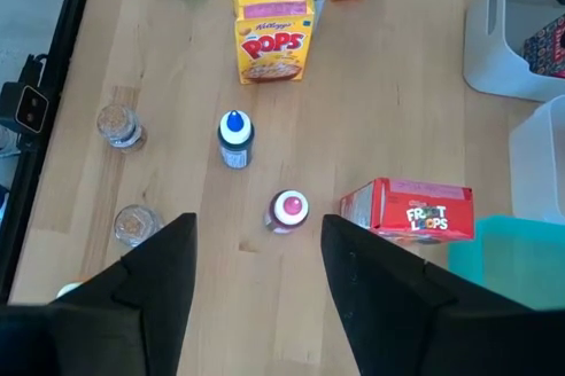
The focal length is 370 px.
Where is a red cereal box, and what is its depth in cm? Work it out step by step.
Location: (408, 211)
Endpoints: (405, 240), (411, 181)
Span in pixels = sqrt((411 - 405)**2 + (240 - 181)**2) = 59 px
Real span ~ 4.5 cm
Depth = focal length * real span / span in pixels = 370 * 4.5 / 59 = 28.2 cm
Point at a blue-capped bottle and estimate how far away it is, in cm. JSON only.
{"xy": [234, 135], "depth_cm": 32.7}
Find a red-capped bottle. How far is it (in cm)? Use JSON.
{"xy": [289, 211], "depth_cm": 30.6}
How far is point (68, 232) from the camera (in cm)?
40.8
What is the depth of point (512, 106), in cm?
41.9
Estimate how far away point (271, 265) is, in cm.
39.0
